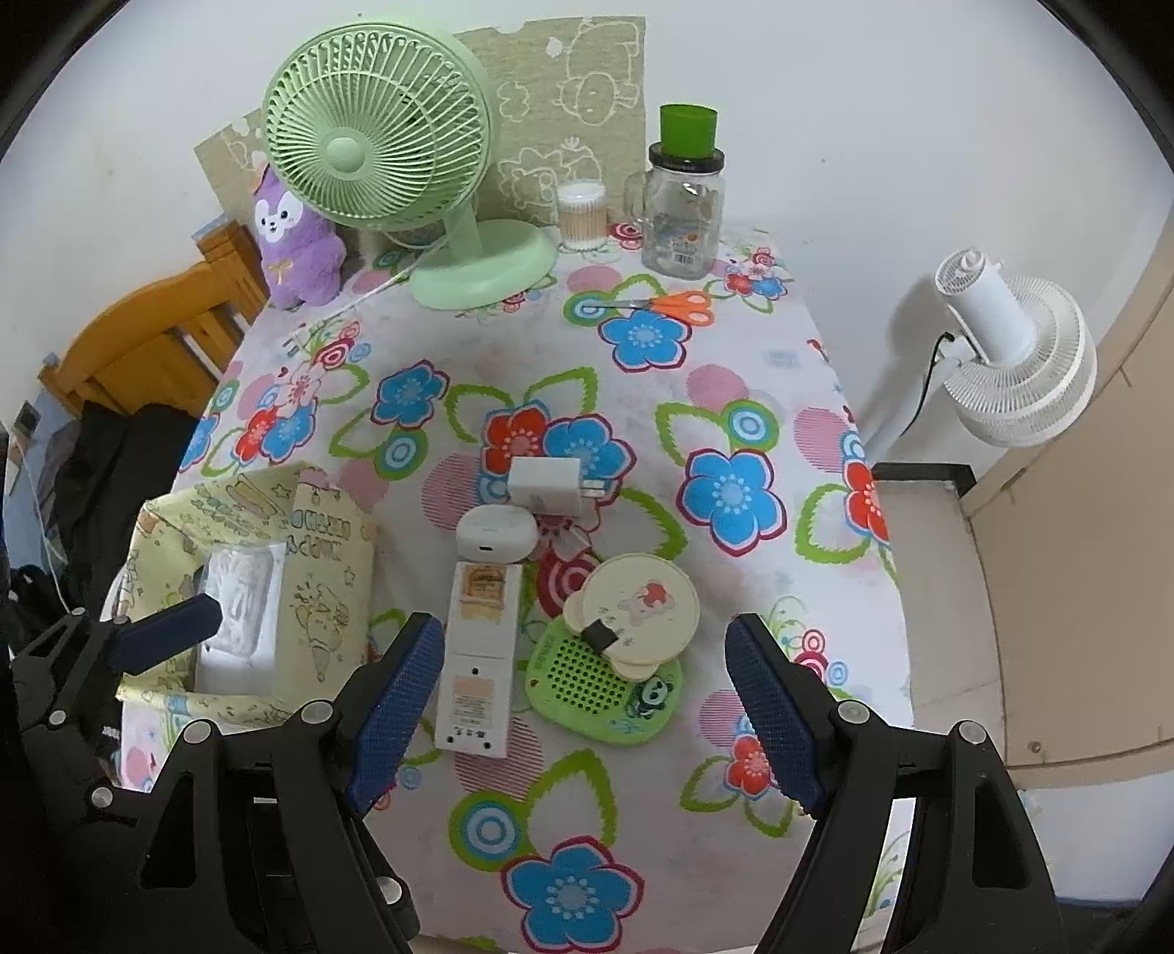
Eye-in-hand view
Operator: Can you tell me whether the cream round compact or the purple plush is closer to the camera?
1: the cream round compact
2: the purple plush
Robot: 1: the cream round compact
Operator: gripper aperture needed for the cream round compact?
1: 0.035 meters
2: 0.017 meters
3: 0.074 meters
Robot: 3: 0.074 meters
